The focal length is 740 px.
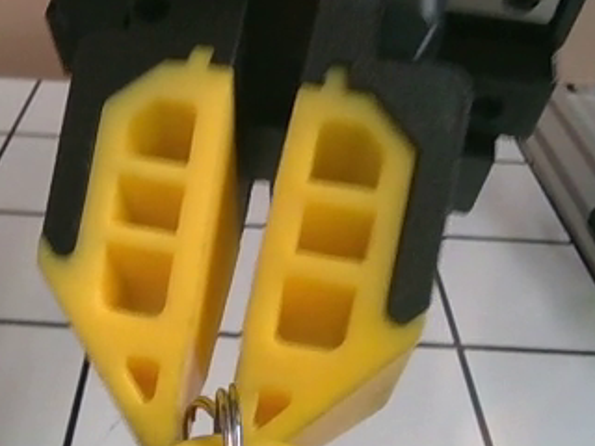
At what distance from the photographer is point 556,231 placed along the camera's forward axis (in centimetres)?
51.6

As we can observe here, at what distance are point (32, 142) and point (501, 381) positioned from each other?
367 millimetres

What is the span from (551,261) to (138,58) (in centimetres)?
41.9

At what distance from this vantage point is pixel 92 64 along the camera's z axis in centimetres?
11.7

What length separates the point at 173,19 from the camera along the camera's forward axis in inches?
4.77

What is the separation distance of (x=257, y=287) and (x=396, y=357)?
0.074 feet

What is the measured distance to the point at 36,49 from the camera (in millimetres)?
664

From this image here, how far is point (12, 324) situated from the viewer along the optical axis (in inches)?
15.40

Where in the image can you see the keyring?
(229, 432)

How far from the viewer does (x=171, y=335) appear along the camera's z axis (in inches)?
4.25

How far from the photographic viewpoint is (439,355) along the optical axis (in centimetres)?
40.9

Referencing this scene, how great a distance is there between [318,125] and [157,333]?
4.0 centimetres

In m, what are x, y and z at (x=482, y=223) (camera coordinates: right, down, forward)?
(0.124, 0.000, 0.514)

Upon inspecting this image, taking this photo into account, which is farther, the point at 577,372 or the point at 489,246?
the point at 489,246

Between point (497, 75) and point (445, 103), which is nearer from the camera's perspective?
point (445, 103)

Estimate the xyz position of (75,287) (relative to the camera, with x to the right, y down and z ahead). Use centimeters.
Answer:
(-3.4, 1.0, 11.0)

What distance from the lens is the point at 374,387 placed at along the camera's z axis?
0.112 m

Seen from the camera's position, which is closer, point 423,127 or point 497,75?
point 423,127
